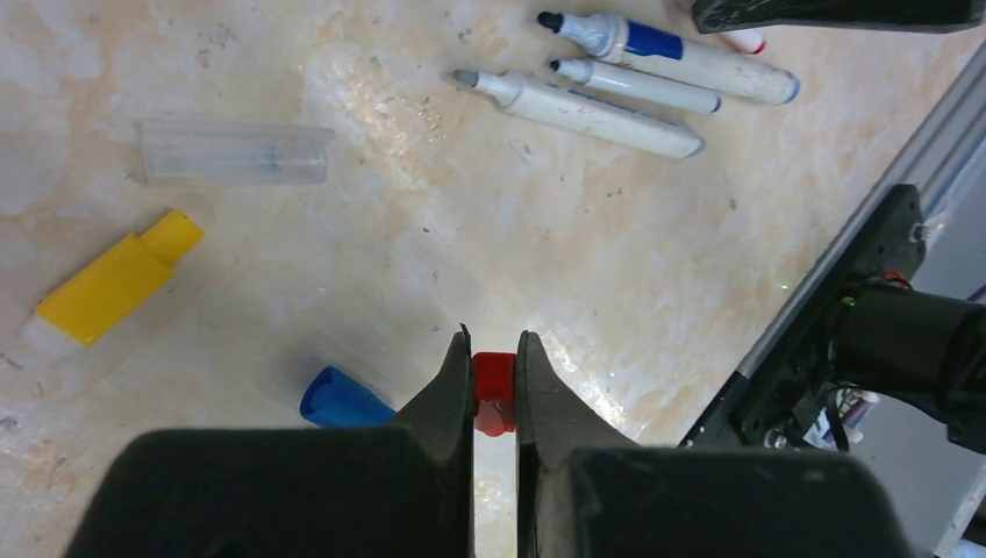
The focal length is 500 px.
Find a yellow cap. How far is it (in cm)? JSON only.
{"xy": [107, 290], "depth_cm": 11.1}
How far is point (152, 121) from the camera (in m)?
0.116
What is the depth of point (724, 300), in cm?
25.5
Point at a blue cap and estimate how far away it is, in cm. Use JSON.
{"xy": [340, 406], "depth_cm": 14.6}
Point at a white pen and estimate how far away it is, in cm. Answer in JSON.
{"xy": [597, 74], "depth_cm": 17.1}
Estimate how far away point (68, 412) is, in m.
0.122
